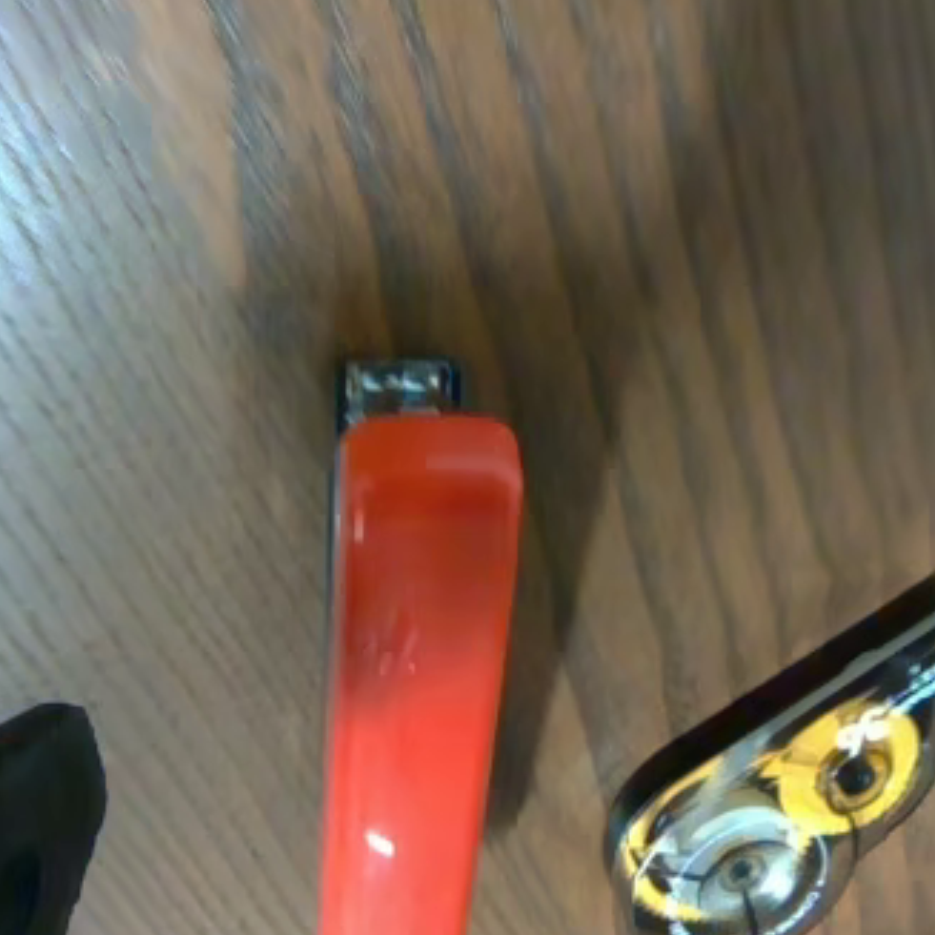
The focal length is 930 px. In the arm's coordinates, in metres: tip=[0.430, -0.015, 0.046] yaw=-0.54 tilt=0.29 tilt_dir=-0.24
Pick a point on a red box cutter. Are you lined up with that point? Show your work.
Red box cutter: at (433, 476)
Spot straight below the gripper: (478, 671)
Error right in the picture ≈ -0.004 m
Error up in the picture ≈ 0.027 m
Picture right, in the arm's axes = (cos(yaw), sin(yaw)) = (cos(-0.54), sin(-0.54)) = (0.858, -0.514)
Picture up, in the arm's axes = (-sin(yaw), cos(yaw)) = (0.514, 0.858)
Move = error right × picture right + error up × picture up = -0.004 × (0.858, -0.514) + 0.027 × (0.514, 0.858) = (0.010, 0.025) m
Goal = tip + move = (0.430, -0.015) + (0.010, 0.025) = (0.440, 0.010) m
Distance to move = √(0.010² + 0.025²) = 0.027 m
Lined up (within 0.02 m)? 0.027 ≥ 0.02, so no
